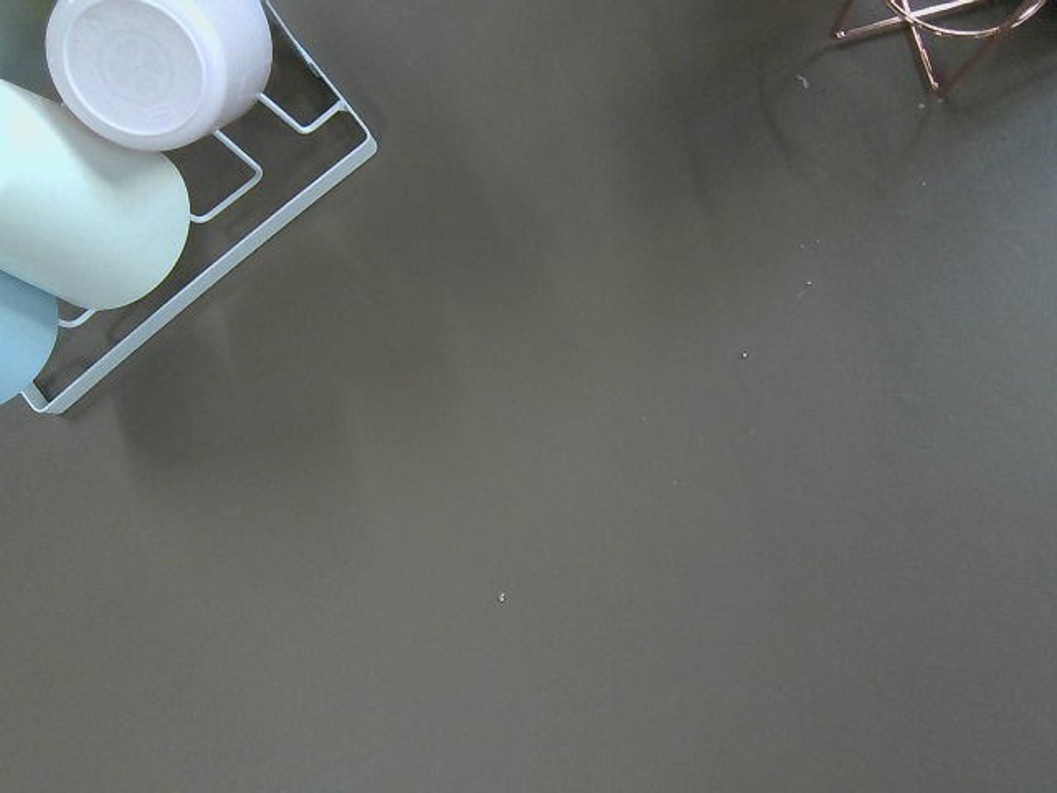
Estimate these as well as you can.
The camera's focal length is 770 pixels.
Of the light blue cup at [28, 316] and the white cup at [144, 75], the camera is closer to the white cup.
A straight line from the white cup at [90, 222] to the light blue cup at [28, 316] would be 0.060 m long.
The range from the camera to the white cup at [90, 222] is 0.283 m.
